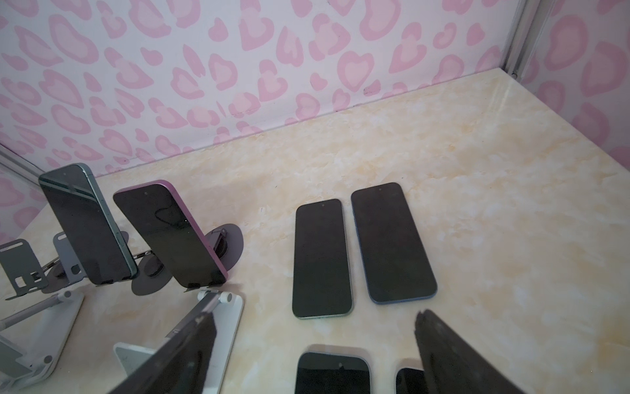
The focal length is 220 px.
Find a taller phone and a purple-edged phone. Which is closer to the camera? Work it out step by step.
Taller phone: at (69, 185), depth ~ 26.4 cm
Purple-edged phone: at (149, 203), depth ~ 23.3 cm
Comparison: 23.3 < 26.4
Closer: purple-edged phone
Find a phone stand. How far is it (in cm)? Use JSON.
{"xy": [132, 355], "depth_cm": 18.9}
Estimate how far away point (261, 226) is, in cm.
34.6
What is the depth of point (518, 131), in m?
0.32
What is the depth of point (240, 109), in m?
0.51
